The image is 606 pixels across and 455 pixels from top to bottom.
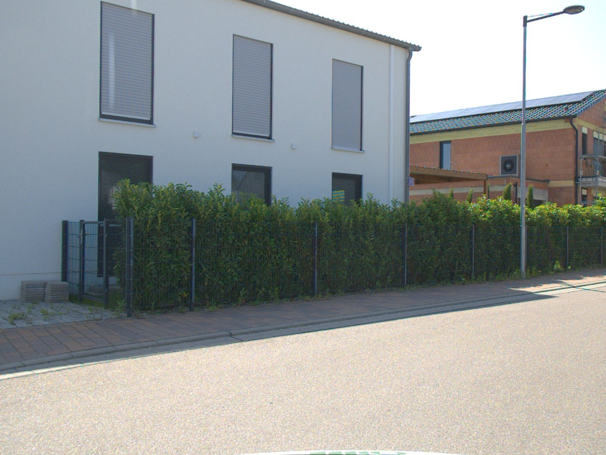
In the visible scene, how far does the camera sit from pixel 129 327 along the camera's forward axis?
26.5ft

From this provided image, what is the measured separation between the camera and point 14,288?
10.6m

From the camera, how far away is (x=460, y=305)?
429 inches

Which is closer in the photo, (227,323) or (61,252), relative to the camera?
(227,323)

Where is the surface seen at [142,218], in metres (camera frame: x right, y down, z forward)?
(-2.36, -0.12, 9.09)

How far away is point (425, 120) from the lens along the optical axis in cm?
3553

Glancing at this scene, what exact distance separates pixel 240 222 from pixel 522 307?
201 inches

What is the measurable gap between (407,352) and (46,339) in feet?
14.0

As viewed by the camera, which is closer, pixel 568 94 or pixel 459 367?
pixel 459 367

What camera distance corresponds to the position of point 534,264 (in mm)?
16419

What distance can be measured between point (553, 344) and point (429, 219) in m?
6.15

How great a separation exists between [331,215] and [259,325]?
3.74m

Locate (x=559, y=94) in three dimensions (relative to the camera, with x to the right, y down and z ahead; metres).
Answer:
(13.78, -6.78, 32.33)

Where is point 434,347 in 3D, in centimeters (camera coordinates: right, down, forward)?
(160, 138, 736)

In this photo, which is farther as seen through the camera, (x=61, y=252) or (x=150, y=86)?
(x=150, y=86)

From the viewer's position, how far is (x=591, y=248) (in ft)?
62.9

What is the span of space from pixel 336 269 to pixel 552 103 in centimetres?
2313

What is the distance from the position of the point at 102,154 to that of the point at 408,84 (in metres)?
8.66

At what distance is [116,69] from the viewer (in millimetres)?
11724

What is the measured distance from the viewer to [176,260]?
9364mm

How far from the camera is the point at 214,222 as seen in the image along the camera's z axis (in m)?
9.80

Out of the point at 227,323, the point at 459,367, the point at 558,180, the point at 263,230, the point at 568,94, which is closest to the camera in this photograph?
the point at 459,367

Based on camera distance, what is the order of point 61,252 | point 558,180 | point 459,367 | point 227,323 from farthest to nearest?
point 558,180 > point 61,252 > point 227,323 > point 459,367
